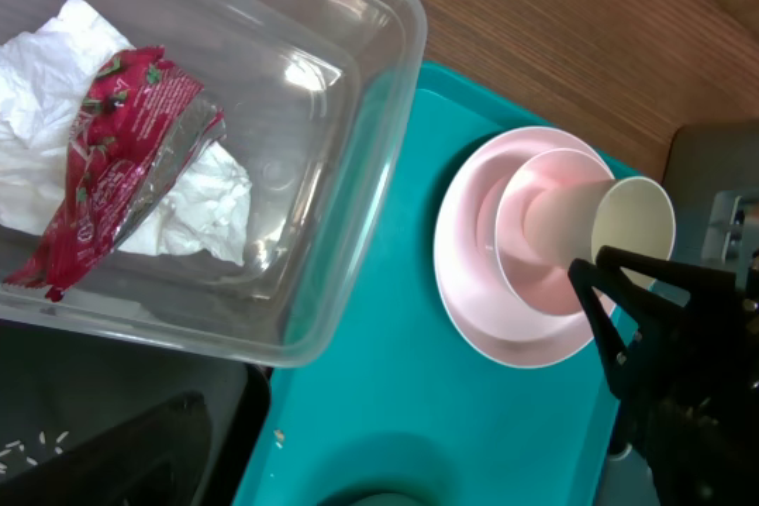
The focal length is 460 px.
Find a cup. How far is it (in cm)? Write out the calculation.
Pixel: (609, 212)
Edge pixels: (524, 230), (673, 215)
Size in the image = √((673 − 524)² + (230 − 215)²) = 150 px
True size ≈ 10.0 cm
Distance = focal length × true size / size in the image = 460 × 10.0 / 150 = 30.7 cm
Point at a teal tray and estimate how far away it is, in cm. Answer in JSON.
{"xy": [406, 416], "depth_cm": 34.2}
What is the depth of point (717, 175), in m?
0.398
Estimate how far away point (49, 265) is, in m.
0.177
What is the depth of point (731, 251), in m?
0.373
